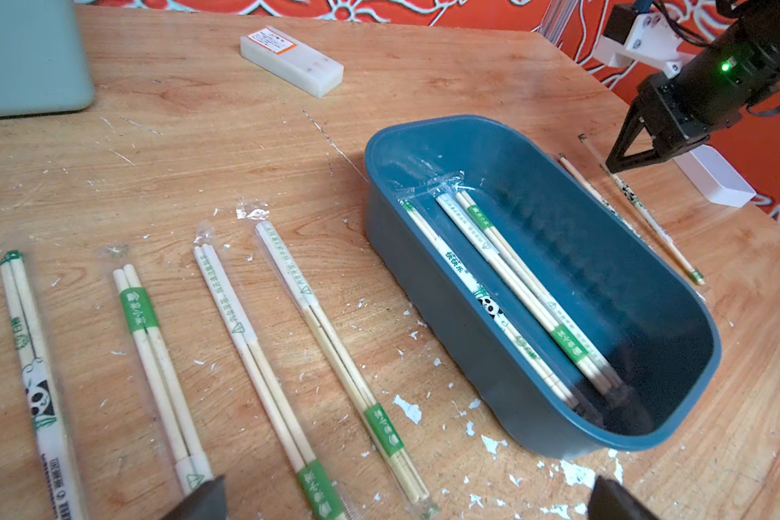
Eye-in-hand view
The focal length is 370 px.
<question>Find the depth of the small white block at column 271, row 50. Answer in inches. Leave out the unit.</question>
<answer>15</answer>
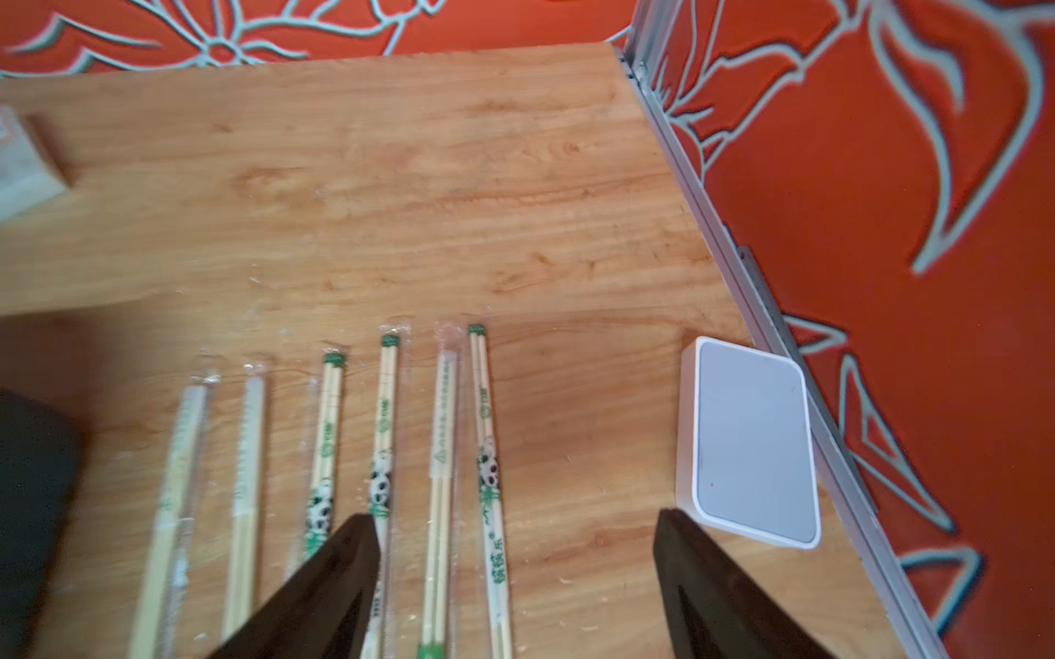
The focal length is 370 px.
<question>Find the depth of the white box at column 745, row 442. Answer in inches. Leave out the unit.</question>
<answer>9</answer>
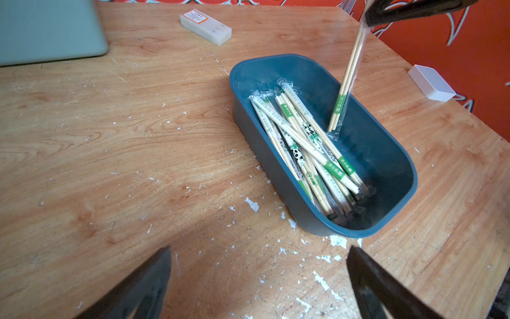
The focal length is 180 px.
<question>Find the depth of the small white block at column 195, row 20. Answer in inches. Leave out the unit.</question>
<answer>14</answer>
